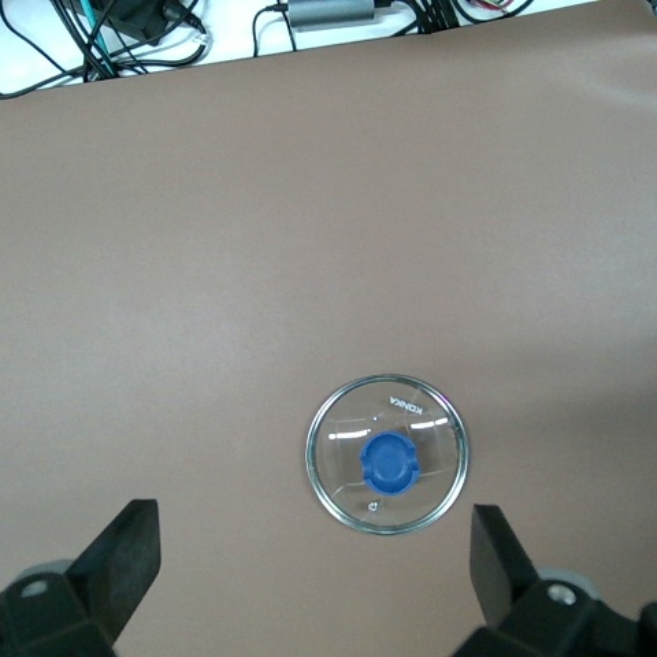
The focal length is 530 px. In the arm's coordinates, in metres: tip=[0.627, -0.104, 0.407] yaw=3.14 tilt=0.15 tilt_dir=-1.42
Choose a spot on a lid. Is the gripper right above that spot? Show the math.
Lid: at (388, 453)
Going straight down, the gripper lands at: (350, 416)
Gap right in the image ≈ 0.038 m
Gap up in the image ≈ -0.033 m
Image right, in the arm's axes = (cos(yaw), sin(yaw)) = (cos(3.14), sin(3.14)) = (-1.000, 0.002)
Image up, in the arm's axes = (-sin(yaw), cos(yaw)) = (-0.002, -1.000)
Move = gap right · image right + gap up · image up = 0.038 · (-1.000, 0.002) + (-0.033) · (-0.002, -1.000) = (-0.038, 0.033) m
Goal = tip + move = (0.627, -0.104) + (-0.038, 0.033) = (0.589, -0.071) m
Length of the move = √((-0.038)² + 0.033²) = 0.050 m
Lined up (within 0.02 m)? 0.050 ≥ 0.02, so no
